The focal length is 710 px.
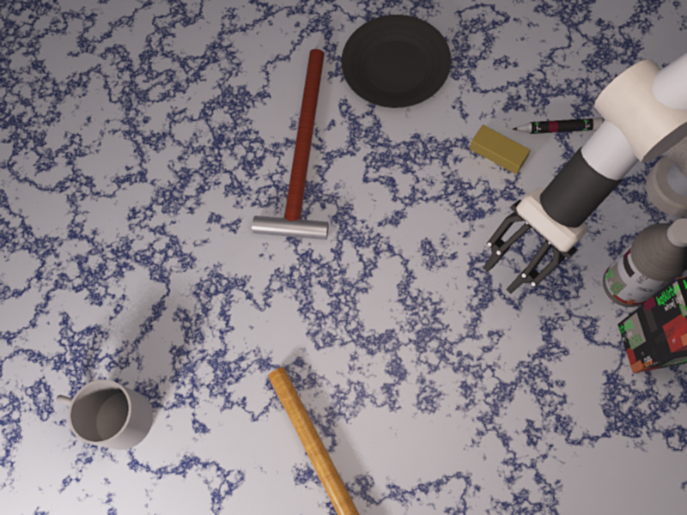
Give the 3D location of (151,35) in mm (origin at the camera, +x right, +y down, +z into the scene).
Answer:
(-324, -374, 1195)

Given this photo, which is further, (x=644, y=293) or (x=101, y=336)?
(x=101, y=336)

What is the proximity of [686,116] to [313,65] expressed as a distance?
612 millimetres

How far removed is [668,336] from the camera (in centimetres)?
83.1

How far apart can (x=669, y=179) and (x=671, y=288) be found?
26.9 cm

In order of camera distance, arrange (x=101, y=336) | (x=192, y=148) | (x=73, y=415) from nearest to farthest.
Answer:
(x=73, y=415), (x=101, y=336), (x=192, y=148)

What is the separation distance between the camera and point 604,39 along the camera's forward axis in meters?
1.14

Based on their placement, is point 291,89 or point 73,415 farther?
point 291,89

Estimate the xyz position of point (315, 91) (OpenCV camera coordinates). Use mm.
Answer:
(-44, -261, 1114)

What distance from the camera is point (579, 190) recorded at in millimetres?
756

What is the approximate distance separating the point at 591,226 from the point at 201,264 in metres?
0.58

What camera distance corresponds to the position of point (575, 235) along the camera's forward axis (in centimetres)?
78.7

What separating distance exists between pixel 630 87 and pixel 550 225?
0.569ft

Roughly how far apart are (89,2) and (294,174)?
0.51m

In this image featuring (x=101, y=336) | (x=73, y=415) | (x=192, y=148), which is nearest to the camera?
(x=73, y=415)

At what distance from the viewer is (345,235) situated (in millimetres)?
1054

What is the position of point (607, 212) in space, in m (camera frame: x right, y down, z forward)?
(0.389, -0.066, 1.042)

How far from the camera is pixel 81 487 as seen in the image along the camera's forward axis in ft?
3.14

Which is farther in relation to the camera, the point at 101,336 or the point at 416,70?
the point at 416,70

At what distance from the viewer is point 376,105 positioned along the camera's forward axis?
1.10 metres

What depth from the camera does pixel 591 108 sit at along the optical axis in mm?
1101

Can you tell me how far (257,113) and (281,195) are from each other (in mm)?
150

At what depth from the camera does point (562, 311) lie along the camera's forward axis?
998 millimetres
